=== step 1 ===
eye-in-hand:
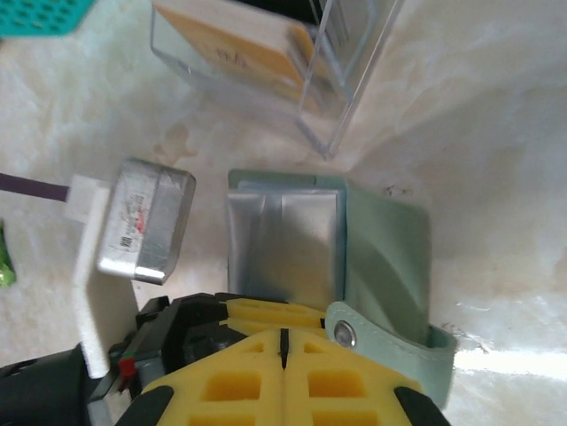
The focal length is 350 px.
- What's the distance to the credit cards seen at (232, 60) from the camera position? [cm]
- 18.2 cm
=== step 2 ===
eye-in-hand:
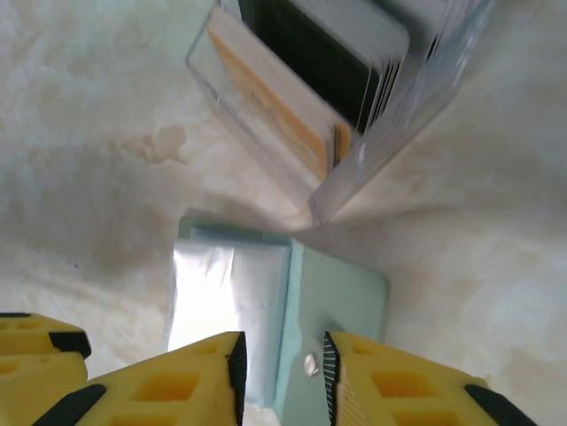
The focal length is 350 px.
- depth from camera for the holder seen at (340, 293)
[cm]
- 19.4 cm
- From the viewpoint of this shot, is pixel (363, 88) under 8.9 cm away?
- no
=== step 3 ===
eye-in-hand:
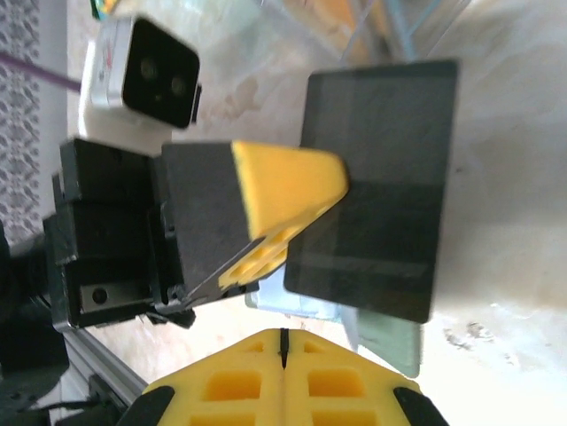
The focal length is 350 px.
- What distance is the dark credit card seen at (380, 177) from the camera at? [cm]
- 11.7 cm
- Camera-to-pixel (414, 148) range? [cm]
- 11.2 cm
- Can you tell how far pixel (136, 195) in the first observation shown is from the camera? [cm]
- 11.8 cm
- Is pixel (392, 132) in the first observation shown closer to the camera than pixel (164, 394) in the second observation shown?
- no
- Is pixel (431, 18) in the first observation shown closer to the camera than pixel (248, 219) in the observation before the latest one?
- yes
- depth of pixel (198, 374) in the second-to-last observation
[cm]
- 6.9 cm
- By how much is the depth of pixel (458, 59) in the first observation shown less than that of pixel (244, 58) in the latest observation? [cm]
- 10.8 cm
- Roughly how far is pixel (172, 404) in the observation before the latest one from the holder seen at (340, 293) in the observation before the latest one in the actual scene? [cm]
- 14.5 cm
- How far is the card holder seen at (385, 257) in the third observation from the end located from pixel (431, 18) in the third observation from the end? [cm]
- 10.8 cm
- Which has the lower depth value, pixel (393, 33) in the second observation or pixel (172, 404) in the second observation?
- pixel (172, 404) in the second observation
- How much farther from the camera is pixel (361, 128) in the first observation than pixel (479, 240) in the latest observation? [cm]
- 3.1 cm
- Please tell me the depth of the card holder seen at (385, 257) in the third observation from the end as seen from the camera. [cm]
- 14.2 cm
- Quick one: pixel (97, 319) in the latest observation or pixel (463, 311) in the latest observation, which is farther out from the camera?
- pixel (463, 311) in the latest observation
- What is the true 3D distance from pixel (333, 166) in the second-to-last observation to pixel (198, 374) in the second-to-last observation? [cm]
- 11.4 cm
